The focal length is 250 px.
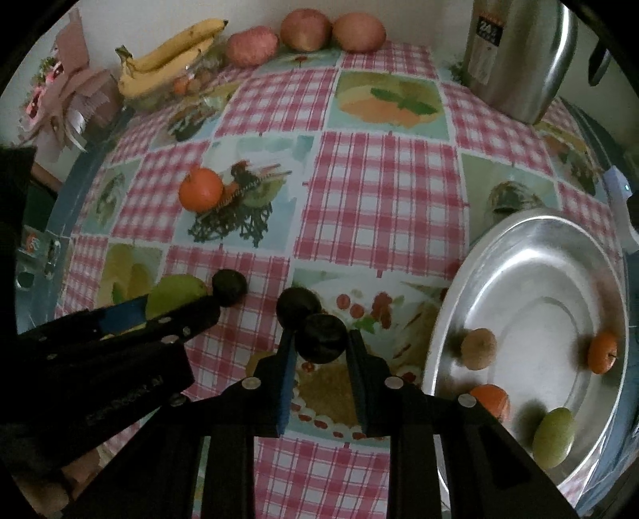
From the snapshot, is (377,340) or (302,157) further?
(302,157)

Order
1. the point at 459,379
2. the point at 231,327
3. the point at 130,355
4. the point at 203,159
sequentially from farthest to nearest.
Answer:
the point at 203,159 → the point at 231,327 → the point at 459,379 → the point at 130,355

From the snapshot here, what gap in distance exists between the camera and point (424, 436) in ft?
0.165

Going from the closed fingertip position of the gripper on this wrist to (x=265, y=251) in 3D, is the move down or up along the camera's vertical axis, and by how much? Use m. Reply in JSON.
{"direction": "up", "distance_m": 0.053}

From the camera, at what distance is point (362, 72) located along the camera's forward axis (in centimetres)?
21.3

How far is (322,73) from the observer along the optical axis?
221 mm

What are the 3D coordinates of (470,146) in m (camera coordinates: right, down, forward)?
(0.139, -0.116, 0.169)

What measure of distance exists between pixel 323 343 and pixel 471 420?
7.6 centimetres

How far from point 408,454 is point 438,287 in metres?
0.125

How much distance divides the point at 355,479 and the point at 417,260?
0.529 ft

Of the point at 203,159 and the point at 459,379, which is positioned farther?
the point at 203,159

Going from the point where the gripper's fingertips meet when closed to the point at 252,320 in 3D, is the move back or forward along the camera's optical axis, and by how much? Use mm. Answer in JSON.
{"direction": "forward", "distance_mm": 37}

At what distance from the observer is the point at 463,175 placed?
0.165 metres

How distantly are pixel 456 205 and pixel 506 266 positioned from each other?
6.0cm

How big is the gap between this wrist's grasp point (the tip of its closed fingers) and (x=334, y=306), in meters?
0.035

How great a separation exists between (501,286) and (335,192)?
14.2 cm

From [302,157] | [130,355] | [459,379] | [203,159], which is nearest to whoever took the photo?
[130,355]

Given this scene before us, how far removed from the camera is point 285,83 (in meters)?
0.225

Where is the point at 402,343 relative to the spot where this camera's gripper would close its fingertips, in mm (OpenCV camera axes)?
(53, 8, 17)

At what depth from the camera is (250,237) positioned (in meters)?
0.182

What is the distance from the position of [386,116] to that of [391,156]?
5.2cm

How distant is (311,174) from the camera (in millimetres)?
186

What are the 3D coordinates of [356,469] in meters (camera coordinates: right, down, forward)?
(0.026, 0.135, 0.128)

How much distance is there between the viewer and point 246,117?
219 mm

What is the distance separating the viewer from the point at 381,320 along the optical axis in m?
0.152

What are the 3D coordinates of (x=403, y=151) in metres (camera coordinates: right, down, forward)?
(0.072, -0.103, 0.178)

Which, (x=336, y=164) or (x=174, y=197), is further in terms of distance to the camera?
(x=174, y=197)
